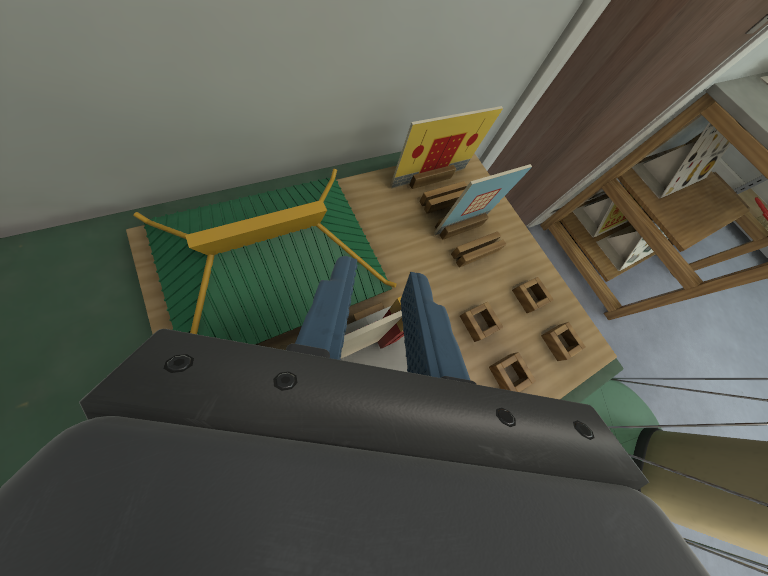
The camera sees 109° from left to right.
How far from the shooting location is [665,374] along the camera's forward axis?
4.607 feet

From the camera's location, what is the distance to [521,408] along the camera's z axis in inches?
2.63

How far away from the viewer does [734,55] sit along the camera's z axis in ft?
2.583

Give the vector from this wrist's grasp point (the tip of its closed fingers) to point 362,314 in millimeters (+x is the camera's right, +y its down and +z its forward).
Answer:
(-24, 37, 183)

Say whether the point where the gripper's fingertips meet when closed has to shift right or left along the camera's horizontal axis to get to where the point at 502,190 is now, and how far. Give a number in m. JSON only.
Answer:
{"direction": "right", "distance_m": 0.163}

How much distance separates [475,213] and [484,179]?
0.302 ft

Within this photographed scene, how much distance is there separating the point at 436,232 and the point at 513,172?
123 millimetres

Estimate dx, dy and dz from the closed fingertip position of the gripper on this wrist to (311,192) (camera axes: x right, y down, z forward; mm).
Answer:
(-92, -120, 203)

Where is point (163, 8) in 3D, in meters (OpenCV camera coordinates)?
(-0.181, -0.230, 0.224)

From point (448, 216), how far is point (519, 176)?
101 millimetres

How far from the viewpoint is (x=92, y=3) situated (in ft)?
0.675

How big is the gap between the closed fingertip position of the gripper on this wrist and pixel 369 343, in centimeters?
14.8

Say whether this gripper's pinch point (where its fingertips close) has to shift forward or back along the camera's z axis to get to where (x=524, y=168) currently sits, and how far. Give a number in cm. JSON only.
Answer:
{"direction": "forward", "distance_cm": 18.5}

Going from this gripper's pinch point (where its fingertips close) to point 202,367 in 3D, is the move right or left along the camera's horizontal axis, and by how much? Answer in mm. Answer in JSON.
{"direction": "left", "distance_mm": 34}

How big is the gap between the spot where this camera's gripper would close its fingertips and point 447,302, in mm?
245

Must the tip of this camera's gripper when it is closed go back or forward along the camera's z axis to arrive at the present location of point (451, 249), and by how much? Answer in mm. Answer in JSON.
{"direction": "forward", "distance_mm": 260}

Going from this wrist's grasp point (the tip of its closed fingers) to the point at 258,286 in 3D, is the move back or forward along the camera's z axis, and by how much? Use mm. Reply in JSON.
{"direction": "forward", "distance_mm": 138}

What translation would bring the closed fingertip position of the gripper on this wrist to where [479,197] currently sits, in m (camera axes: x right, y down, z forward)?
(0.127, -0.114, 0.203)

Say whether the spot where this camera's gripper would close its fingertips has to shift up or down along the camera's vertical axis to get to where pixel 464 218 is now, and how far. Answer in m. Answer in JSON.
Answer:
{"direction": "up", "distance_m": 0.099}

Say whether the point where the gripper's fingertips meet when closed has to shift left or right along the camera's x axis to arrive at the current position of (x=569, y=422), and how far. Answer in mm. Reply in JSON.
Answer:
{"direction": "right", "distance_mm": 48}
